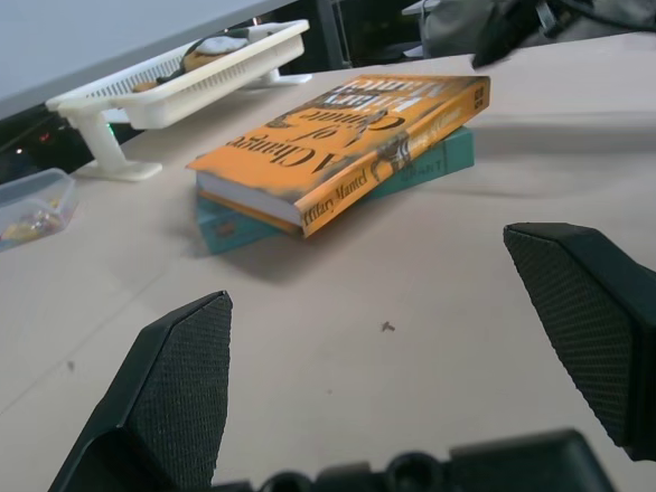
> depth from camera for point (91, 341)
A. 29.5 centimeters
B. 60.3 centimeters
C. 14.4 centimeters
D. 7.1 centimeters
A
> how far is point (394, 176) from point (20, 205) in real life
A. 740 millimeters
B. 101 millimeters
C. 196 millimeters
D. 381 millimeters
D
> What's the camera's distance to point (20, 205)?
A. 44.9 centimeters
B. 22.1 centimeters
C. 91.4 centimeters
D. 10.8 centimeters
A
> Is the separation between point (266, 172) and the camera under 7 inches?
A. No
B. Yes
A
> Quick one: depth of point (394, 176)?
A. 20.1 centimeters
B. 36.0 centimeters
B
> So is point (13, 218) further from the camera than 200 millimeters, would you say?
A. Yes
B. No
A
